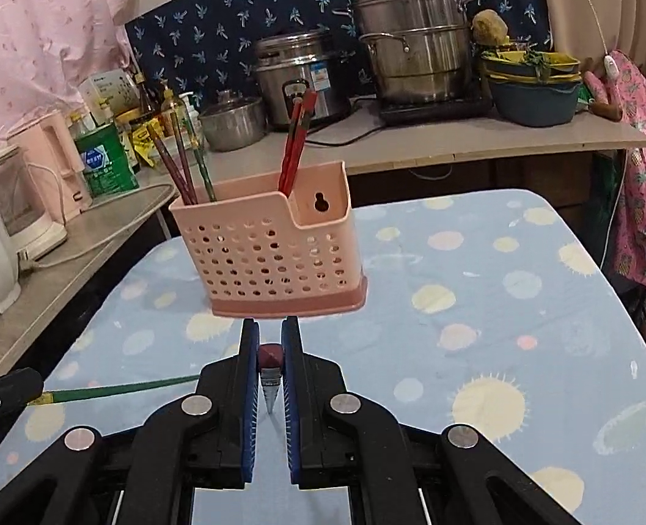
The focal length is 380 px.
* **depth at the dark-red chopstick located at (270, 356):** 113 millimetres
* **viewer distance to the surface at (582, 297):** 327 millimetres
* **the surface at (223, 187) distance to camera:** 413 millimetres
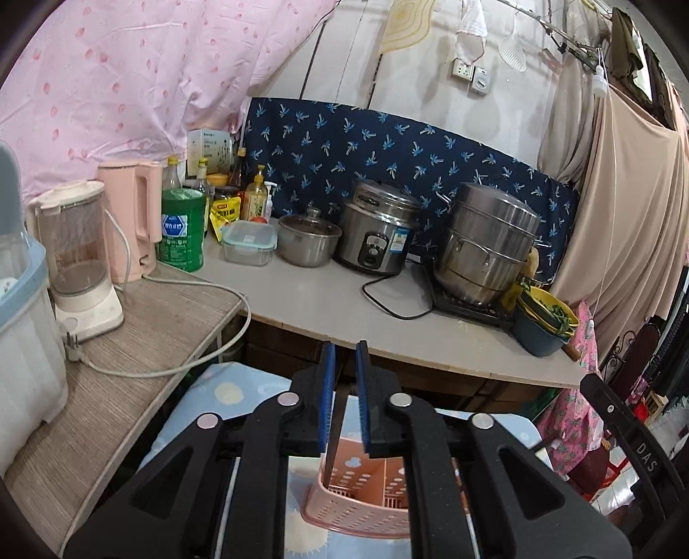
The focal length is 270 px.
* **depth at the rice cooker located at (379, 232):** 731 millimetres
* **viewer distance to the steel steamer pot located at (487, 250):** 614 millimetres
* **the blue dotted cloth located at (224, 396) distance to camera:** 355 millimetres
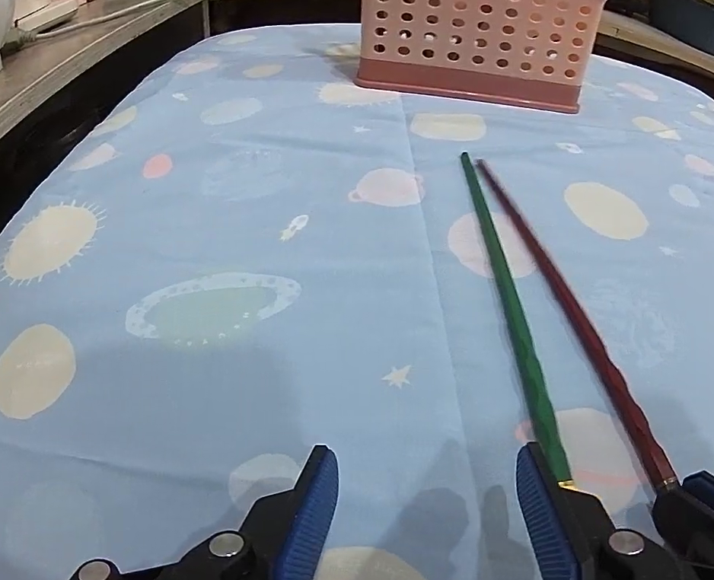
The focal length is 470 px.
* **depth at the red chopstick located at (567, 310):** 183 millimetres
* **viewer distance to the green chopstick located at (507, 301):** 186 millimetres
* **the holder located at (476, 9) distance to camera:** 291 millimetres
